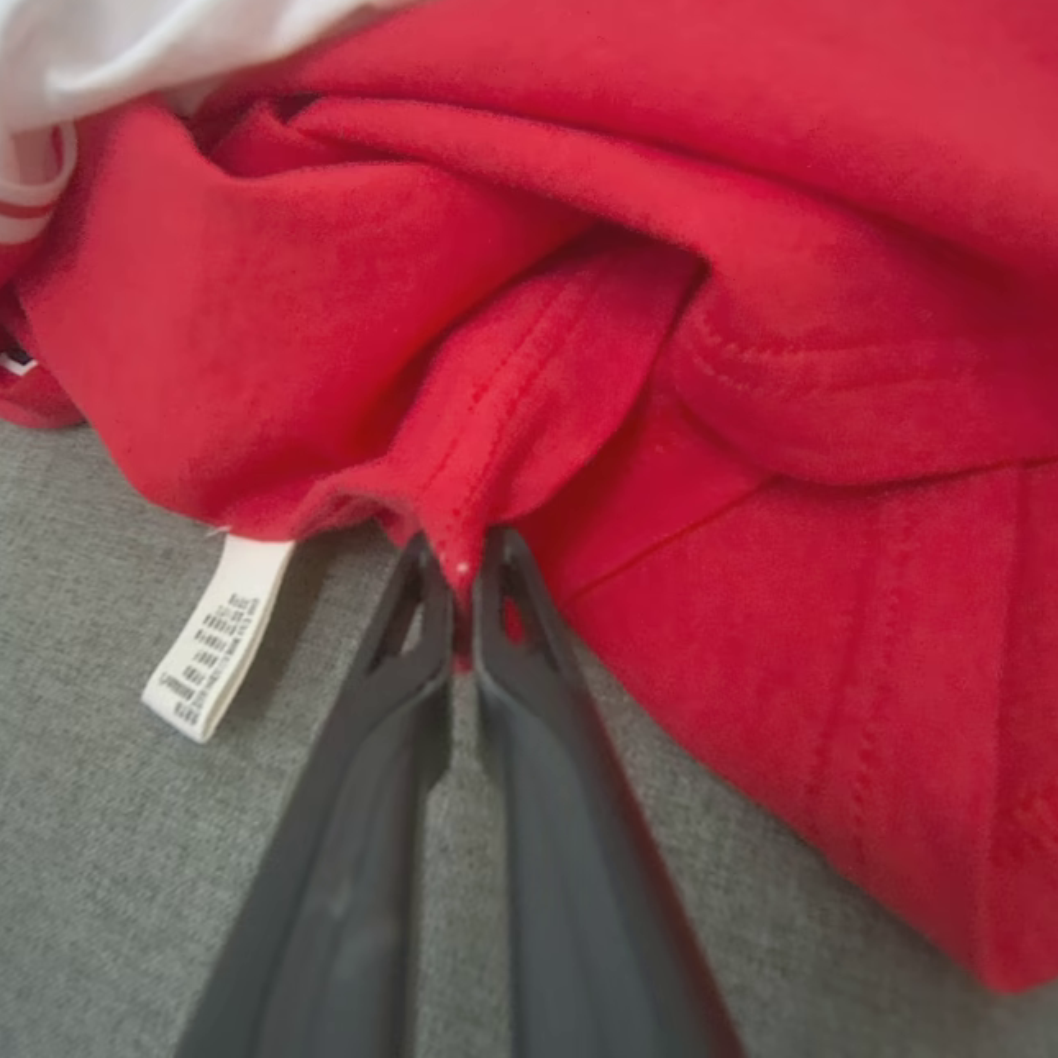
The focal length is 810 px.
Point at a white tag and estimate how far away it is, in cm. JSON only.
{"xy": [189, 691], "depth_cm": 13.1}
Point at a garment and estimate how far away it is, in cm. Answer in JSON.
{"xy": [896, 251], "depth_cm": 10.3}
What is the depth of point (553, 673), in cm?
8.2
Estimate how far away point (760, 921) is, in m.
0.101
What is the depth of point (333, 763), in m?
0.069
